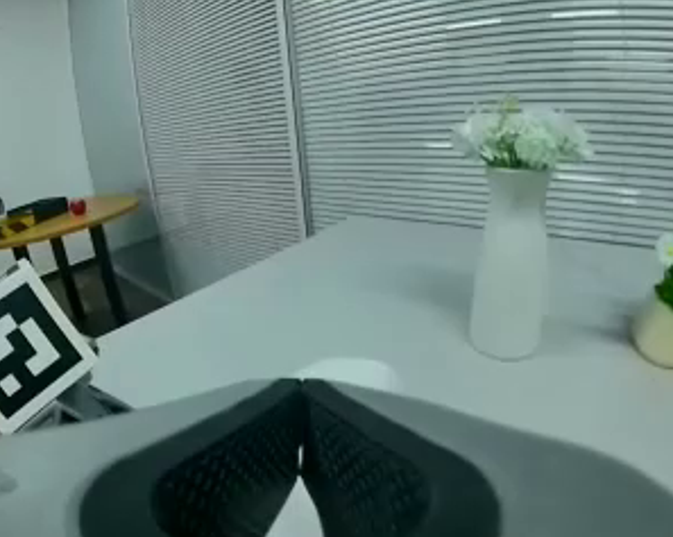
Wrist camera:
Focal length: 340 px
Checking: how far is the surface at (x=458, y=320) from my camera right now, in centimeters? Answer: 52.4
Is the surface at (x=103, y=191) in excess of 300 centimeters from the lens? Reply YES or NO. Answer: NO
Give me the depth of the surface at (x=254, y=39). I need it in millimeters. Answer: 1040
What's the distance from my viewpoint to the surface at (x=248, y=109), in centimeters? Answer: 118.4
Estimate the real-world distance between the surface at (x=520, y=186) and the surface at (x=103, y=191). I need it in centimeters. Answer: 284.2
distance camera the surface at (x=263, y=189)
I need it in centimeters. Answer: 129.8
